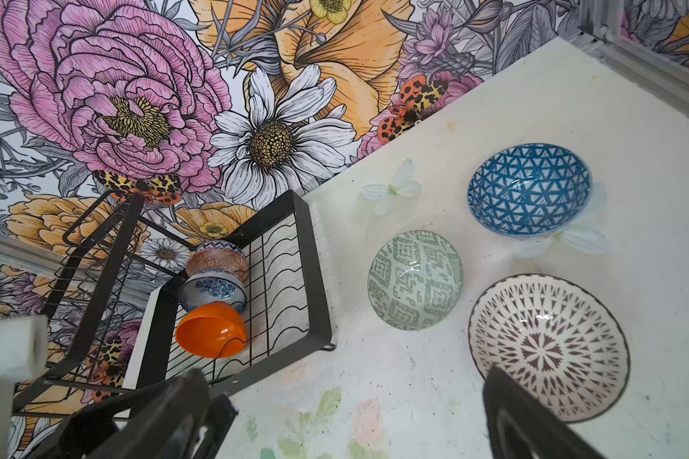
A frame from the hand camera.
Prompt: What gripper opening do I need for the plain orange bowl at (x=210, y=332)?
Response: Probably around 11.8 centimeters.

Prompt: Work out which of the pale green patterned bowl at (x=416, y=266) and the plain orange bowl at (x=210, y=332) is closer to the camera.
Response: The pale green patterned bowl is closer.

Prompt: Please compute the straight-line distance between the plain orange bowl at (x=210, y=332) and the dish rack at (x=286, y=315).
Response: approx 13.5 centimeters

